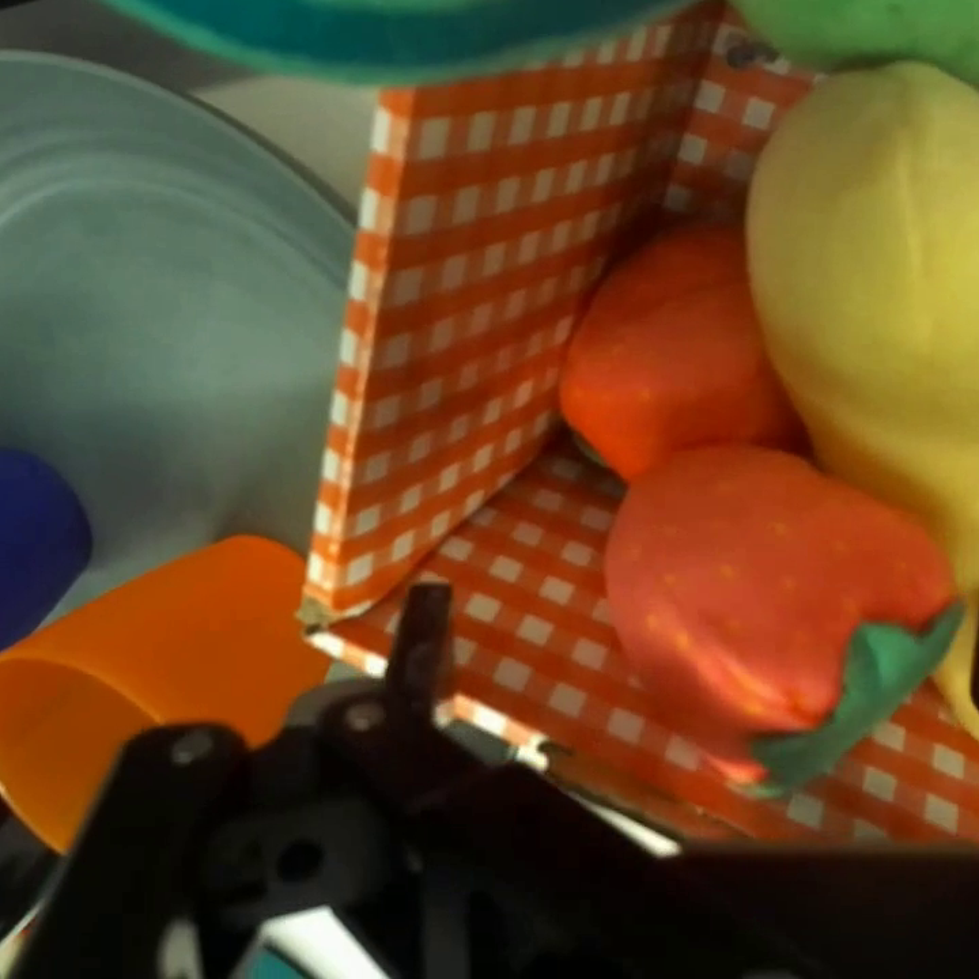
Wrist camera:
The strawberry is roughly 5 cm across.
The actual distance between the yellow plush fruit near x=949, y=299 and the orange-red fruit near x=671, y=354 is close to 5 cm.
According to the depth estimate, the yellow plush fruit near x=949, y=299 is 13 cm from the camera.
